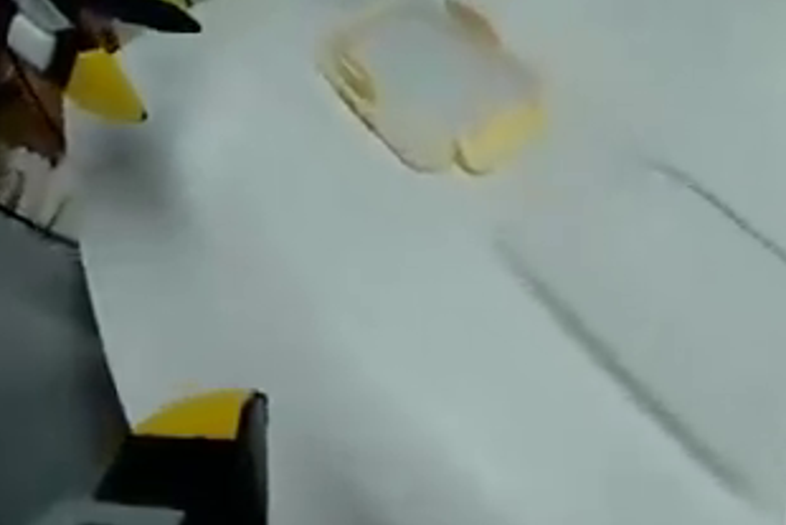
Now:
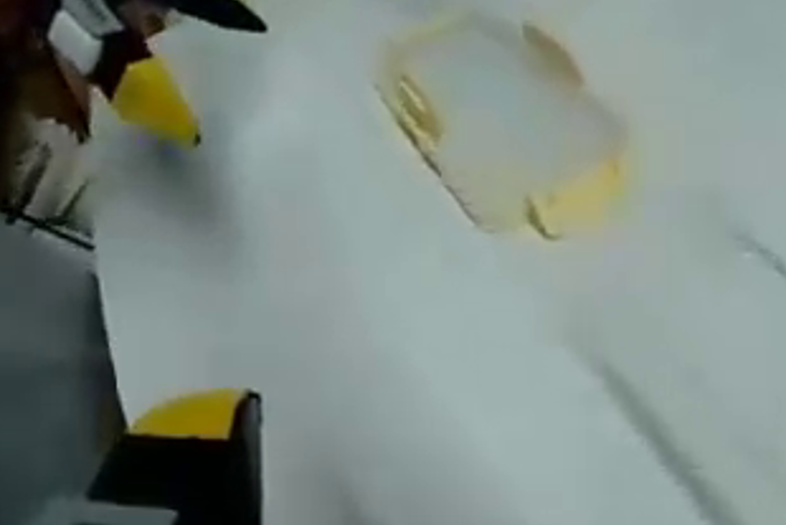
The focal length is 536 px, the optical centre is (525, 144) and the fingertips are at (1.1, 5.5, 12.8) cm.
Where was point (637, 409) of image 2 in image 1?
[562, 310]
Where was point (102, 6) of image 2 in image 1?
[53, 8]
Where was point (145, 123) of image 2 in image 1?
[100, 108]
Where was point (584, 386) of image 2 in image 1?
[512, 294]
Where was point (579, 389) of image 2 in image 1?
[509, 299]
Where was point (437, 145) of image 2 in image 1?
[373, 107]
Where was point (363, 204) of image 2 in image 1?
[310, 164]
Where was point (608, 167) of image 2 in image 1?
[529, 113]
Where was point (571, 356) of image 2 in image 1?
[498, 268]
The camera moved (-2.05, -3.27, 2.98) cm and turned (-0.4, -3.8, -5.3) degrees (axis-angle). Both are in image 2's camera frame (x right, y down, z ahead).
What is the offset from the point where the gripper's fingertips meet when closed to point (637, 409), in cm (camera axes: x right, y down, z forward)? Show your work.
Match in image 1: (562, 310)
Lens distortion: too large to triangulate
Estimated depth: about 20.1 cm
Right of the camera: about 4.7 cm
Down from the camera: about 11.1 cm
Offset = (right, down, depth) - fingertips = (4.7, 11.1, 20.1) - (1.1, 5.5, 12.8) = (3.6, 5.6, 7.3) cm
If I closed now, would that point be between the fingertips? no
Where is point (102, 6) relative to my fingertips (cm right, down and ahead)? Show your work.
Match in image 1: (53, 8)
Lens distortion: too large to triangulate
Estimated depth: about 20.0 cm
Right of the camera: about -21.2 cm
Down from the camera: about -7.0 cm
Offset = (right, down, depth) - fingertips = (-21.2, -7.0, 20.0) - (1.1, 5.5, 12.8) = (-22.3, -12.5, 7.2) cm
If I closed now, would that point be between the fingertips? no
